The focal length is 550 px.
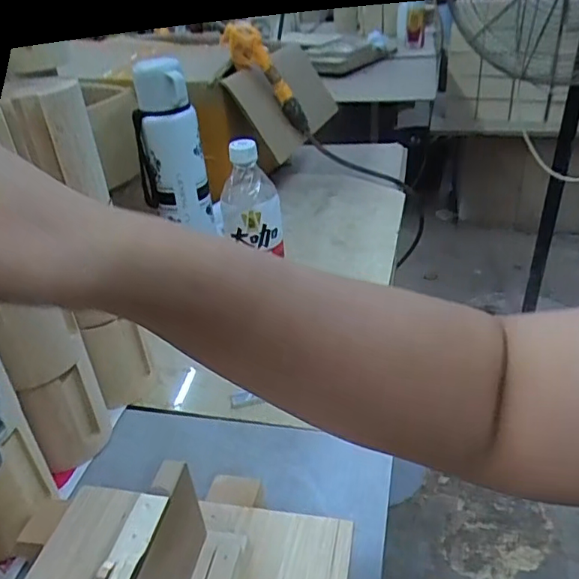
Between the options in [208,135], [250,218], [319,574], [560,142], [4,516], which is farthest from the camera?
[560,142]

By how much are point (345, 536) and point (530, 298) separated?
126.5 centimetres

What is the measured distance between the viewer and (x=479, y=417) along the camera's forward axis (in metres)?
0.245

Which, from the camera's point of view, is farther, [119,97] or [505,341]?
[119,97]

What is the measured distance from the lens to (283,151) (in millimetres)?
934

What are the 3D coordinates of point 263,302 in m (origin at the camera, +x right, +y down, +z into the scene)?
(-0.010, 0.005, 0.209)

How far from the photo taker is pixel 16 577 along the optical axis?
1.316 ft

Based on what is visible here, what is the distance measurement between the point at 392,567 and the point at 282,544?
785mm

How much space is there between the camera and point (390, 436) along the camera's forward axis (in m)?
0.246

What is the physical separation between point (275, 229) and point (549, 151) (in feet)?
5.961

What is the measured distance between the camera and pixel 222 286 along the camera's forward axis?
20.2 cm

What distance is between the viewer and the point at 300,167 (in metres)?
0.974

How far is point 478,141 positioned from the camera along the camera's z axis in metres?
2.094

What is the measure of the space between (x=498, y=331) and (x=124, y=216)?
0.572ft

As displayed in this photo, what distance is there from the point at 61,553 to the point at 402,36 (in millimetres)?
1743

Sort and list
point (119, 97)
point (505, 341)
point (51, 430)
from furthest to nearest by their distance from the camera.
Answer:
point (119, 97) → point (51, 430) → point (505, 341)

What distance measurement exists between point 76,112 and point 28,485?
287 mm

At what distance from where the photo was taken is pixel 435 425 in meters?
0.239

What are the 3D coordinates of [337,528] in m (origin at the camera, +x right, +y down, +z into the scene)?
(0.033, 0.166, 0.383)

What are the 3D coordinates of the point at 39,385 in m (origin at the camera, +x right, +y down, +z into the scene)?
(-0.194, 0.075, 0.428)

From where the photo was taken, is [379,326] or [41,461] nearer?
[379,326]

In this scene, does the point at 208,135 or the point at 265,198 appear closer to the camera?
the point at 265,198

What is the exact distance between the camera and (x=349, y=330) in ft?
0.727
